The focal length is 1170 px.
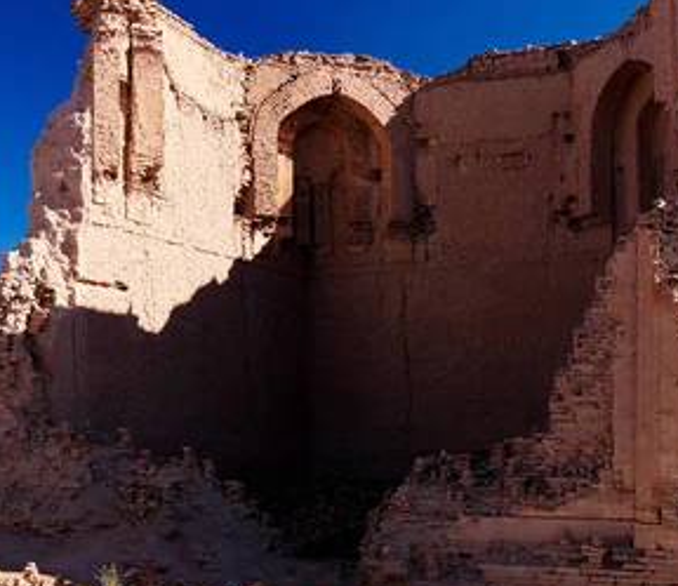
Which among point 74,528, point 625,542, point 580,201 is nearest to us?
point 625,542

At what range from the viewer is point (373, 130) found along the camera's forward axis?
18483 millimetres

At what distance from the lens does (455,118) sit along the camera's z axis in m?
18.0

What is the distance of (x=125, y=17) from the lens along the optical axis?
47.2 ft

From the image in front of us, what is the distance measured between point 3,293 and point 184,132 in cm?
382

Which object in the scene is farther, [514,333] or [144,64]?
[514,333]

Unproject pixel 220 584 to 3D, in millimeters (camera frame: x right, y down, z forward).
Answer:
(-1178, 2867, 11917)

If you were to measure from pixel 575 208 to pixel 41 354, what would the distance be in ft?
25.6

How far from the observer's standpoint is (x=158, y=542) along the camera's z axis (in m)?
12.5

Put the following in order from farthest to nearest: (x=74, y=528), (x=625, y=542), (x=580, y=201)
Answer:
(x=580, y=201)
(x=74, y=528)
(x=625, y=542)

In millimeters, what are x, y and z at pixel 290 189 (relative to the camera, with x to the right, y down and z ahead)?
(-771, -1657, 18623)

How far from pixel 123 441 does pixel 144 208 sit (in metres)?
3.14

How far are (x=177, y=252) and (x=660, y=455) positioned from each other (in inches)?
292

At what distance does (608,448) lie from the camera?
431 inches

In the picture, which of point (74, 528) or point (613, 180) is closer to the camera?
point (74, 528)

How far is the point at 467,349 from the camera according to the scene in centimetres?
1781

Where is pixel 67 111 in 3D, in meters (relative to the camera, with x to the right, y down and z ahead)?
(-3.35, -2.23, 14.25)

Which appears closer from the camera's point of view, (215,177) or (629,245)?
(629,245)

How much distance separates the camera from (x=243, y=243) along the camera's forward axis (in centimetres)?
1753

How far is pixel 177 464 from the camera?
1349cm

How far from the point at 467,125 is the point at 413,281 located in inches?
100

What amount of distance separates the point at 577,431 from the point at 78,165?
21.6ft

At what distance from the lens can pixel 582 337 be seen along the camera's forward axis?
11369 millimetres
